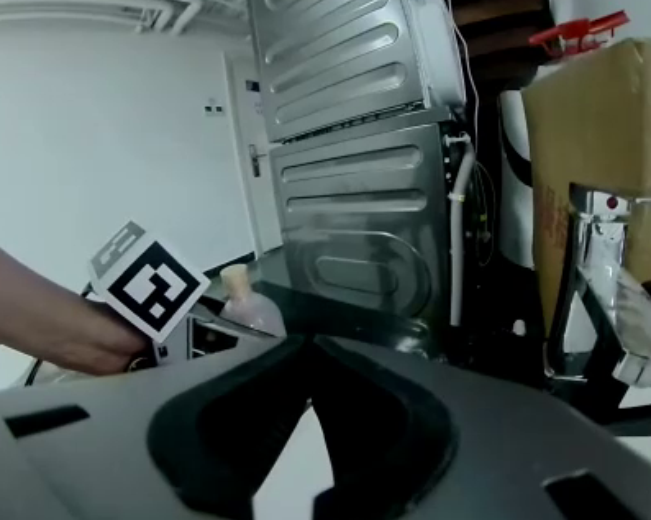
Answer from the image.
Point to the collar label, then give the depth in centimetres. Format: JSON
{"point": null, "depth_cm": null}
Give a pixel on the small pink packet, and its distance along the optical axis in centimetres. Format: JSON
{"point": null, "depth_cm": null}
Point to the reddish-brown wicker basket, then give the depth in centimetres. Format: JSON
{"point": null, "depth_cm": null}
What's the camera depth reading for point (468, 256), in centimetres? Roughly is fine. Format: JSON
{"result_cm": 53}
